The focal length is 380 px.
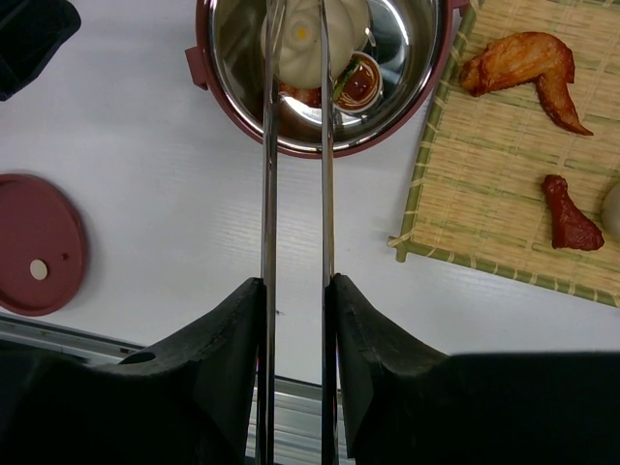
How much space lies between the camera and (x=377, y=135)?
0.735 ft

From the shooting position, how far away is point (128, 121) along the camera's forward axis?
0.343 m

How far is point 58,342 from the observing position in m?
0.419

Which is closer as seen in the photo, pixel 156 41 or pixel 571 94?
pixel 571 94

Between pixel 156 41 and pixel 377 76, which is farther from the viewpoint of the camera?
pixel 156 41

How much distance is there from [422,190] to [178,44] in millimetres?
236

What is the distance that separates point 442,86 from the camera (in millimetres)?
285

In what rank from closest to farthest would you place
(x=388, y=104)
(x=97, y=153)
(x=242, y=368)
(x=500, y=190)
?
(x=242, y=368) < (x=388, y=104) < (x=500, y=190) < (x=97, y=153)

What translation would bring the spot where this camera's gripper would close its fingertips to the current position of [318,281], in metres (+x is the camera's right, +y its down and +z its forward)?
(0.011, 0.023, 0.204)

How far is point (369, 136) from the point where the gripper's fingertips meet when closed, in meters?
0.116

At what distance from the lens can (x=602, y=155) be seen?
283mm

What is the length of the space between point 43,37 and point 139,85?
5.40 inches

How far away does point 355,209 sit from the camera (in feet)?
1.084

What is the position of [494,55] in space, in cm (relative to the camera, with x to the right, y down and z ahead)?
(12.3, -12.0, 25.4)

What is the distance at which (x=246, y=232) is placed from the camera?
0.352 meters

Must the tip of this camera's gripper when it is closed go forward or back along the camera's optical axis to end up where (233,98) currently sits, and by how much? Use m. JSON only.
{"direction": "forward", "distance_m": 0.087}

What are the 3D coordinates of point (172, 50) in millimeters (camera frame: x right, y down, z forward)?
(-117, -156, 320)

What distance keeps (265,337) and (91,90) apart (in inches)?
12.60

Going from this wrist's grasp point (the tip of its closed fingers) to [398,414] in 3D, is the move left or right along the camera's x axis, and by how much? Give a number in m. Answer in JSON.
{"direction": "right", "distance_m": 0.017}

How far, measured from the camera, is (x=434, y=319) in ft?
1.127

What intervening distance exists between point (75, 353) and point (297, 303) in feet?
0.856

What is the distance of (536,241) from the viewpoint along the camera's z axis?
11.97 inches

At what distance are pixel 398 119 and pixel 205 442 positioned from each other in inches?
7.71

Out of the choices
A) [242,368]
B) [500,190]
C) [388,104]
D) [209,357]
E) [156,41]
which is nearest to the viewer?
[209,357]

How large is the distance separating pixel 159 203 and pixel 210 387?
1.054 feet

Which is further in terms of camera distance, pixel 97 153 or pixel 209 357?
pixel 97 153

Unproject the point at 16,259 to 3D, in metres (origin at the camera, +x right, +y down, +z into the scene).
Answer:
(-0.308, 0.025, 0.395)
